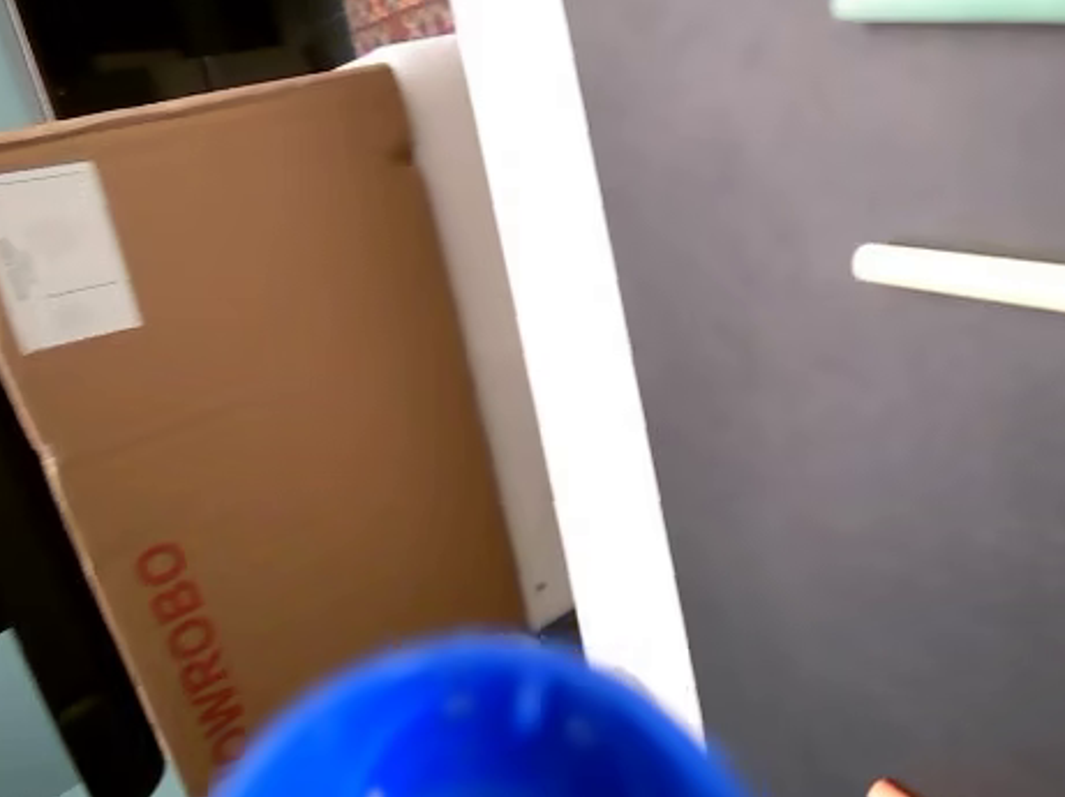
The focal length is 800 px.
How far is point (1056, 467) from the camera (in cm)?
18.6
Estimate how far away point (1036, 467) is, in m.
0.19
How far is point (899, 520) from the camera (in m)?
0.23
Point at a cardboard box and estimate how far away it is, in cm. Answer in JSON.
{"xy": [243, 458], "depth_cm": 41.9}
